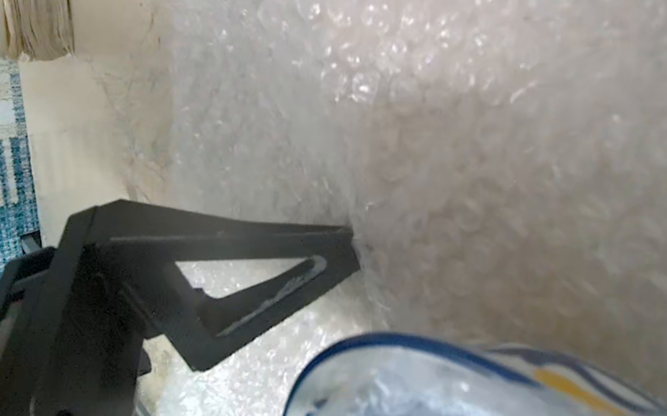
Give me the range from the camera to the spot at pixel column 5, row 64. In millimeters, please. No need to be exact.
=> 513 millimeters
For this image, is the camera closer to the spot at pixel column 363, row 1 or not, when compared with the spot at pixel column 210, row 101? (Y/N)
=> Y
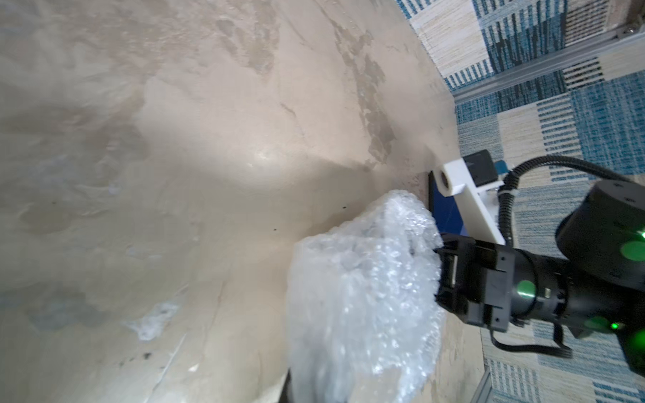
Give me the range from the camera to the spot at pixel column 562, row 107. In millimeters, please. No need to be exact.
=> 608 millimeters
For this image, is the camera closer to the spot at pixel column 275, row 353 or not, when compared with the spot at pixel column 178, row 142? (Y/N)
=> N
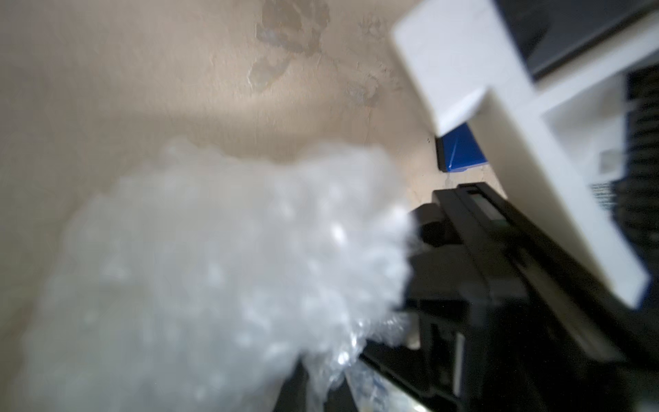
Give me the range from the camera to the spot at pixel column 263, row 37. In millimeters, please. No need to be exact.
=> 115 millimeters
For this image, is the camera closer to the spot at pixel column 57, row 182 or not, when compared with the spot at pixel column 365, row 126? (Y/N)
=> Y
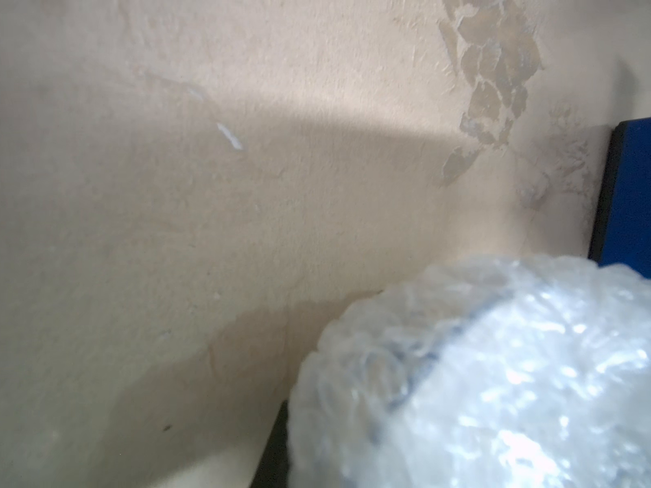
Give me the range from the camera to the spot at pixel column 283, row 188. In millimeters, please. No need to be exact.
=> 94 millimeters
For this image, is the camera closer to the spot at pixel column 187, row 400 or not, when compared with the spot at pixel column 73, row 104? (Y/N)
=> N
